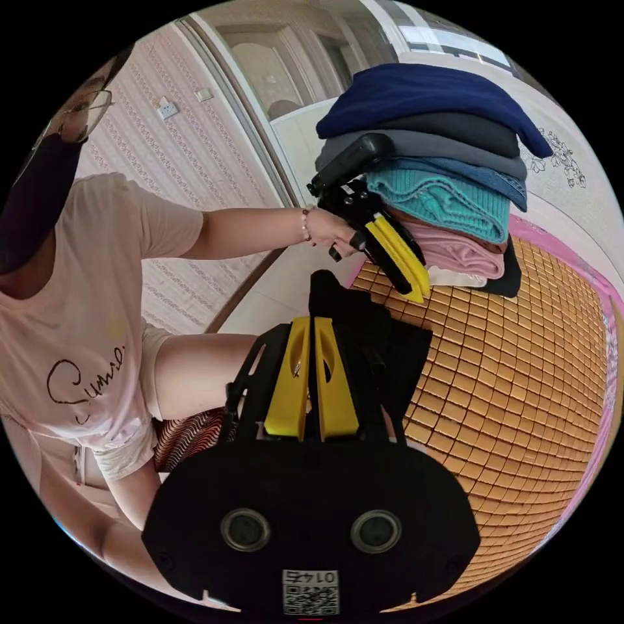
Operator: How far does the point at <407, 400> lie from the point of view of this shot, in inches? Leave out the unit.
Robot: 13.4
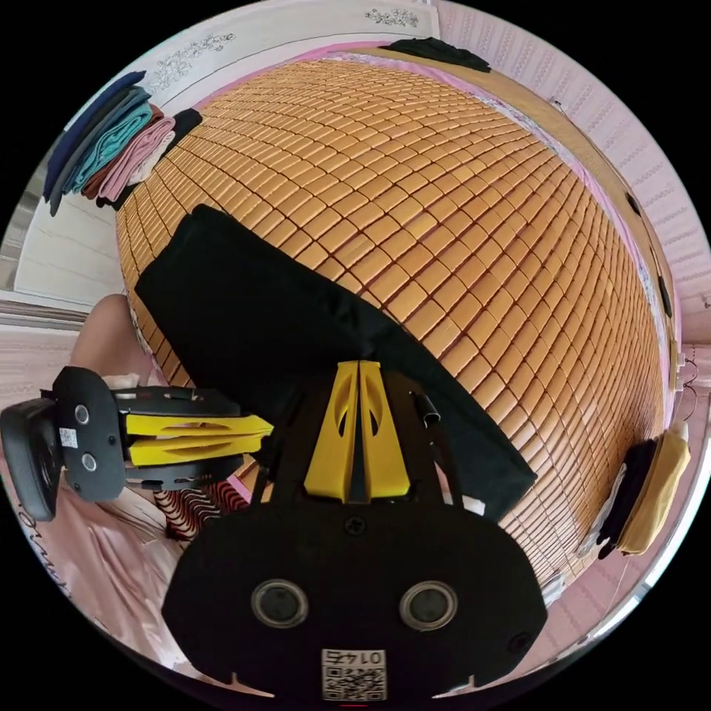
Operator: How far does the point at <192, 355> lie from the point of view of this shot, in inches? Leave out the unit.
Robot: 7.5
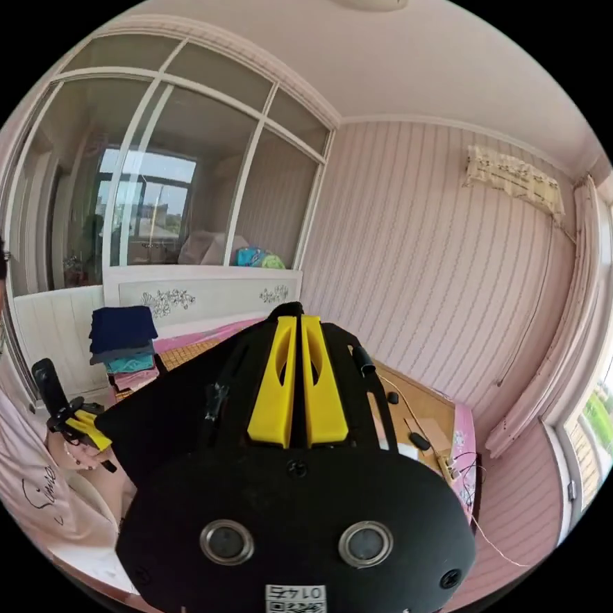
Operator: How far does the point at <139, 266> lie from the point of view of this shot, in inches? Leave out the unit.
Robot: 39.1
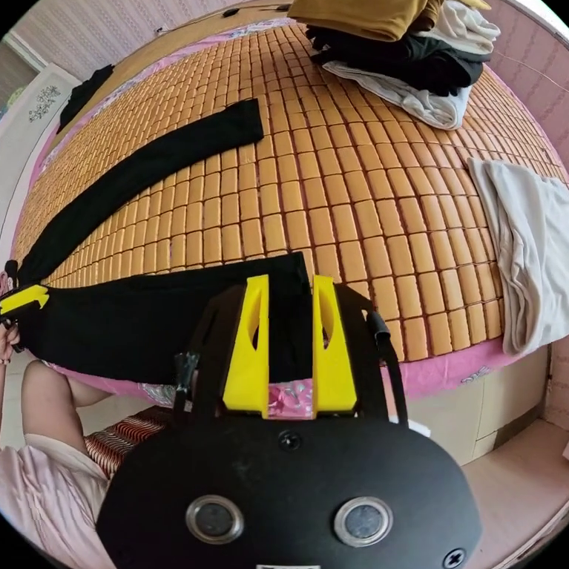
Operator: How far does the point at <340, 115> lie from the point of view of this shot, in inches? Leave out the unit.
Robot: 8.7
